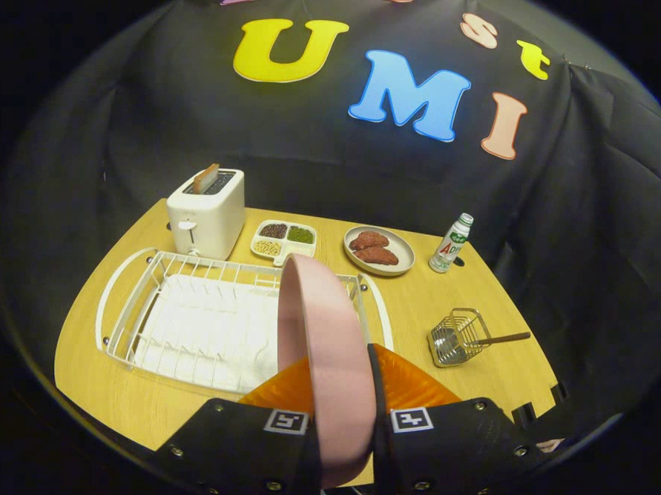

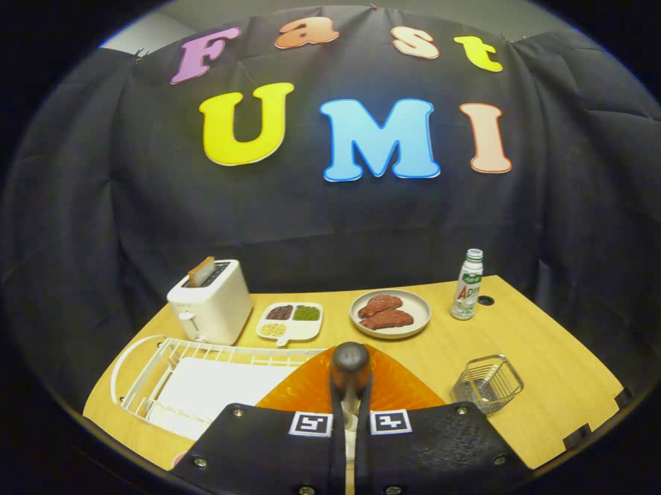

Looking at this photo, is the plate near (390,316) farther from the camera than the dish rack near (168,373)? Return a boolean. true
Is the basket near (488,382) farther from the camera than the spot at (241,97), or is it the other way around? the spot at (241,97)
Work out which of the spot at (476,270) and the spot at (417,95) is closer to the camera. the spot at (476,270)
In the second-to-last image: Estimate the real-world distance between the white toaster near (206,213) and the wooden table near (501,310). about 0.751 m
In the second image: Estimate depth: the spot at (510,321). about 0.451 m
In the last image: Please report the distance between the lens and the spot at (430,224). about 0.729 m
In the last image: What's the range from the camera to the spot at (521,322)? about 0.434 m
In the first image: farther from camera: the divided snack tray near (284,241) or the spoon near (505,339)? the divided snack tray
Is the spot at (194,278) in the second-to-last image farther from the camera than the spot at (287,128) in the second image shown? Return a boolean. false
